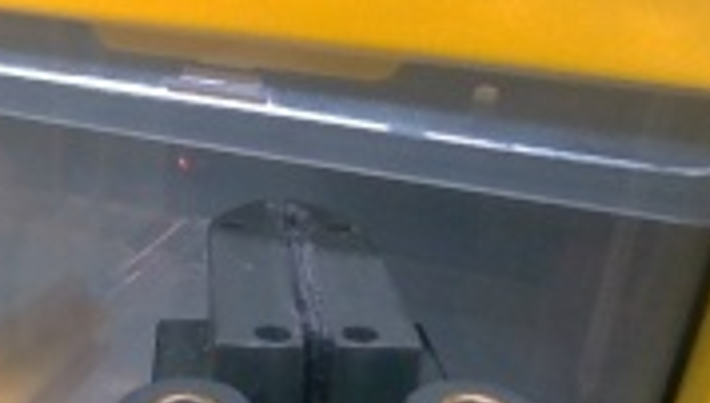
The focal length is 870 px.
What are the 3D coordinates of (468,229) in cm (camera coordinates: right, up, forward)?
(1.4, -0.4, 11.8)

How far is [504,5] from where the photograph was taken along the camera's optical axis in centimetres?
9.0

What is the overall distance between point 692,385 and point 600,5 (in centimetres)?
4.6

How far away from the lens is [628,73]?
0.090m

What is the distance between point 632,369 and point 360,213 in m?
0.040

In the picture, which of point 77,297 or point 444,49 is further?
point 77,297

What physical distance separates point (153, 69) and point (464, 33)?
3.8 centimetres

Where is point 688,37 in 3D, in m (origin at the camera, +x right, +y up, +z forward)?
(0.030, 0.015, 0.088)

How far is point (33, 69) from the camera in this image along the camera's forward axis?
0.355 ft

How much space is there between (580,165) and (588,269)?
0.023 metres

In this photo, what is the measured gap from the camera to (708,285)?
10.6cm

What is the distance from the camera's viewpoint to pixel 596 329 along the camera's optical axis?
0.382 feet

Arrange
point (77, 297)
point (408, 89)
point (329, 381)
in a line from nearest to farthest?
1. point (329, 381)
2. point (408, 89)
3. point (77, 297)

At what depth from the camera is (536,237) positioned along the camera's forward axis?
11.7 centimetres

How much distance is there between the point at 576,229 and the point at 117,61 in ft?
0.200

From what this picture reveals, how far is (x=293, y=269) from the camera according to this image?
0.096 meters

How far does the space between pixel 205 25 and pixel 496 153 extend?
0.115 ft

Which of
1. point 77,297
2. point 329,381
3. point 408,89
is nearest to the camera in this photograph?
point 329,381

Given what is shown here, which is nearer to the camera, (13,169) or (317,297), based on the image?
(317,297)

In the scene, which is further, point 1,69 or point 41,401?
point 41,401

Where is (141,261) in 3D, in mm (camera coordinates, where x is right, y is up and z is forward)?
(-29, -8, 116)

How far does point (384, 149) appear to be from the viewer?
101 millimetres

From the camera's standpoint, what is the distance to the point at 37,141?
0.125 m
